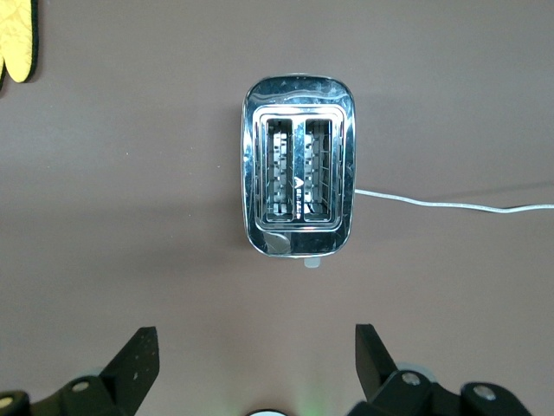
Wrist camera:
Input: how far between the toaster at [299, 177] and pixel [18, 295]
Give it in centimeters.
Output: About 63.2 centimeters
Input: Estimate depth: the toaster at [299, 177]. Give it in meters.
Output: About 0.455 meters
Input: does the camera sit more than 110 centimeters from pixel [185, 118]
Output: Nope
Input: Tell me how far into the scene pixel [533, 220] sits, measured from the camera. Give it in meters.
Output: About 0.646 meters
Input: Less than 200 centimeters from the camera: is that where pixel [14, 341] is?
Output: Yep
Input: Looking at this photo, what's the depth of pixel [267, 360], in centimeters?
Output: About 69.8 centimeters
